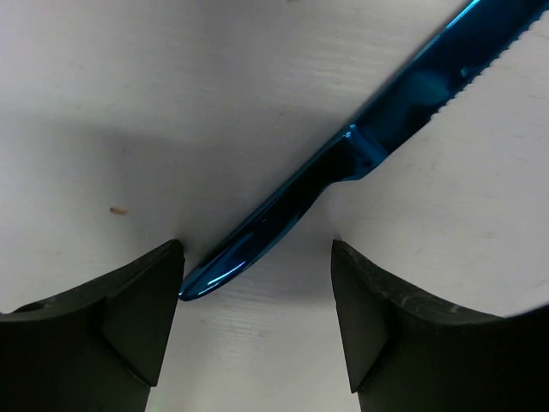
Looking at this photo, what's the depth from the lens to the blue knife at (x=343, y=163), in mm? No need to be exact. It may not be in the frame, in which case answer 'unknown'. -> Around 119 mm.
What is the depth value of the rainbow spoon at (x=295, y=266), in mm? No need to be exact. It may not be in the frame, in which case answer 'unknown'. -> unknown
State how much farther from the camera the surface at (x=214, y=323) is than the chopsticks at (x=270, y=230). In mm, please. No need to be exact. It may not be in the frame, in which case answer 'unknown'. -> unknown
